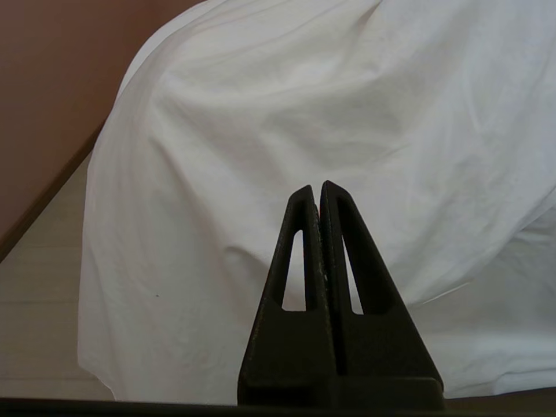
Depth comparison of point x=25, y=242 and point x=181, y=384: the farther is point x=25, y=242.
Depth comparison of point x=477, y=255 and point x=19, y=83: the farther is point x=19, y=83.
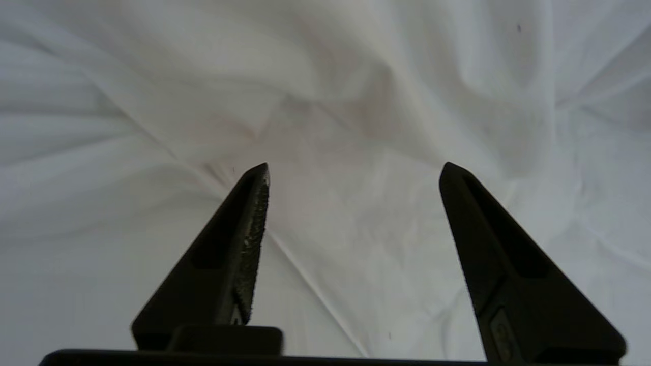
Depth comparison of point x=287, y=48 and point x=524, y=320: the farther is point x=287, y=48.
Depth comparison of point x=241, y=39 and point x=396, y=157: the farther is point x=396, y=157.
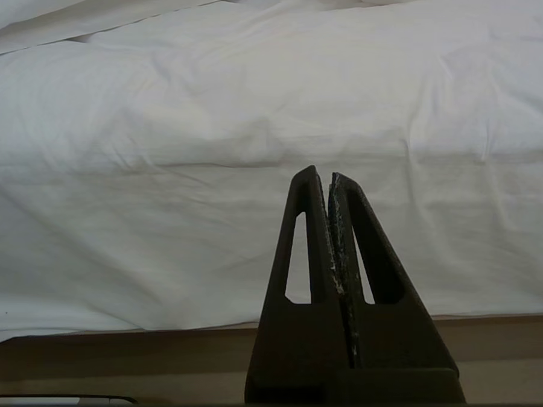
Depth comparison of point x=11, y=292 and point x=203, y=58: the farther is point x=11, y=292.
